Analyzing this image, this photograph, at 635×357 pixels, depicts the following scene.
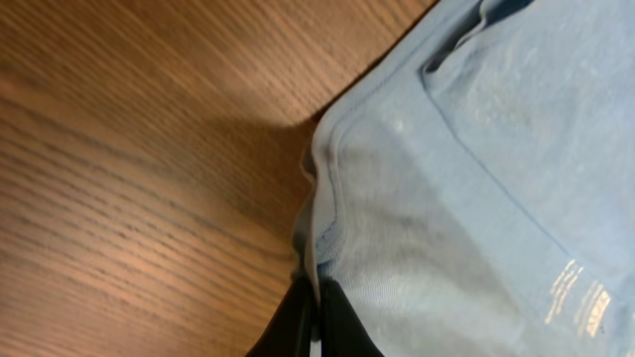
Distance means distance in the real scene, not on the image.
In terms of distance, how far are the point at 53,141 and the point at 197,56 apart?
0.077 m

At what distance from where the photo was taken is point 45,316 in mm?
172

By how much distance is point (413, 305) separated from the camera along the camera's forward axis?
0.225 metres

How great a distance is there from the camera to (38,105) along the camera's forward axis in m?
0.140

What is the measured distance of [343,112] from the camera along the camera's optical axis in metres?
0.174

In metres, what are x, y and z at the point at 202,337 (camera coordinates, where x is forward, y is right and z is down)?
(0.205, -0.074, 0.101)

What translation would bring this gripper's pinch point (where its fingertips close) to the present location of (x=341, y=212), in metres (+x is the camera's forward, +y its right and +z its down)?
(0.095, 0.014, -0.014)

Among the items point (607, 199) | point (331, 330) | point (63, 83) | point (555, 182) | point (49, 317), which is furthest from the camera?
point (607, 199)

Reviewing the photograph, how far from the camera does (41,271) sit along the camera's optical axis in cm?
16.4

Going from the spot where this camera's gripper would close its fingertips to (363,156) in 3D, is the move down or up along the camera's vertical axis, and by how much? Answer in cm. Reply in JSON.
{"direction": "up", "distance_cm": 4.7}

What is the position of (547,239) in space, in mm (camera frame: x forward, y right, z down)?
(252, 180, 47)

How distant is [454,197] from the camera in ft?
0.688

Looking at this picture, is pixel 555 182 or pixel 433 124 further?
pixel 555 182

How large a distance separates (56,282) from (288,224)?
12.5cm

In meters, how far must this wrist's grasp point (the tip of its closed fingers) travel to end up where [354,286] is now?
0.117

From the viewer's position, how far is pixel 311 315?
0.271 feet

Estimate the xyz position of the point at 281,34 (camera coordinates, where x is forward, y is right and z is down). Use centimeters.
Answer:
(15.5, -1.8, -7.0)

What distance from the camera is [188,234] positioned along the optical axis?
178 mm

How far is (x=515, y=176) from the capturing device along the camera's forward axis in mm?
220

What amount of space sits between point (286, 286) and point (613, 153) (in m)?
0.258

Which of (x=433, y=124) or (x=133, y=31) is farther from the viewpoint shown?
(x=433, y=124)

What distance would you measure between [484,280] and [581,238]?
0.098 meters

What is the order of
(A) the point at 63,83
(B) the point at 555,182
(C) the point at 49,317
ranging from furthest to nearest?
(B) the point at 555,182, (C) the point at 49,317, (A) the point at 63,83

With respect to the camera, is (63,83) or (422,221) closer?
(63,83)

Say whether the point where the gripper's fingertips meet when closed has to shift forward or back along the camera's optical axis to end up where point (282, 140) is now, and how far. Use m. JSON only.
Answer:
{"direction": "forward", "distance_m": 0.078}

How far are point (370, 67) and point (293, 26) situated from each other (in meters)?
0.046

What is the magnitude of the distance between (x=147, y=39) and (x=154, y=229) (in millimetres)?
95
